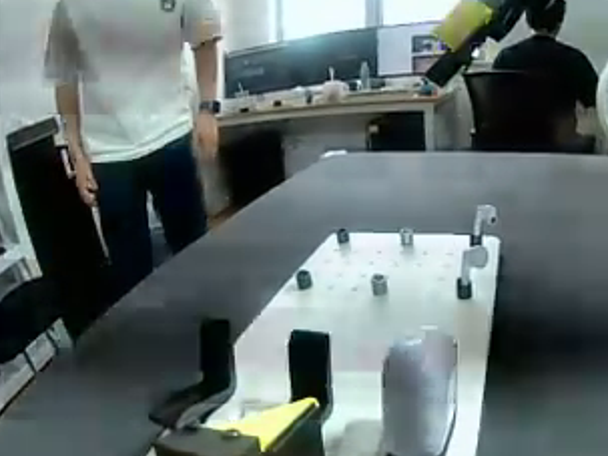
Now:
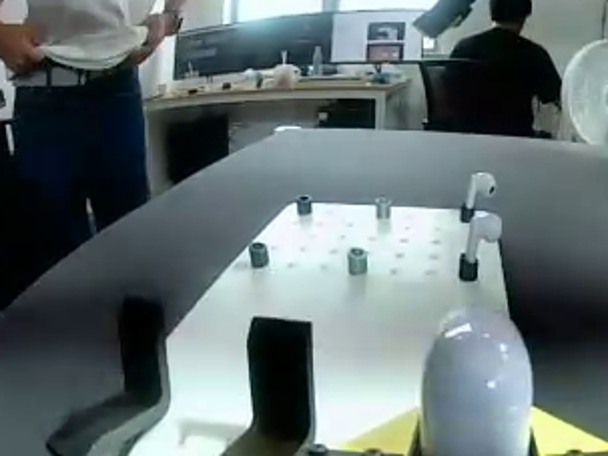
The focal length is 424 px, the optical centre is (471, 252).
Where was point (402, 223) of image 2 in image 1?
[421, 249]
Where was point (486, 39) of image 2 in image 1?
[526, 48]
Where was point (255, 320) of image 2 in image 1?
[294, 332]
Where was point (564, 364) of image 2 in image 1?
[527, 365]
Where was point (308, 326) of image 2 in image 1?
[327, 337]
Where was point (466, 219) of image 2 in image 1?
[474, 245]
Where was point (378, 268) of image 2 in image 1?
[397, 289]
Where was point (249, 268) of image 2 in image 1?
[297, 290]
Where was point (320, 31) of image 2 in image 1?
[364, 46]
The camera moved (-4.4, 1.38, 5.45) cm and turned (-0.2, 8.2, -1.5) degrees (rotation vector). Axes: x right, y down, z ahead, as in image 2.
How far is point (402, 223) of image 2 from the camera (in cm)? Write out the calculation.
In image 1: (421, 249)
Lens distortion: small
Corrected for the turn = (421, 249) rotated by (0.2, -8.2, 1.5) degrees = (358, 245)
Disparity in x = 358 - 402 = -44 px
Pixels from centre = 358 - 471 = -113 px
Depth = (focal length × move right - pixels from centre × move ahead) / disparity = (424 × (-4.4) - (-113) × 5.45) / (-44) = (-1865.6 - (-615.85)) / (-44) = -1249.75 / (-44) = 28.4 cm
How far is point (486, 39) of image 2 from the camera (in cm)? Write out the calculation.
In image 1: (526, 48)
Lens distortion: too large to triangulate
Depth ≈ 168.1 cm
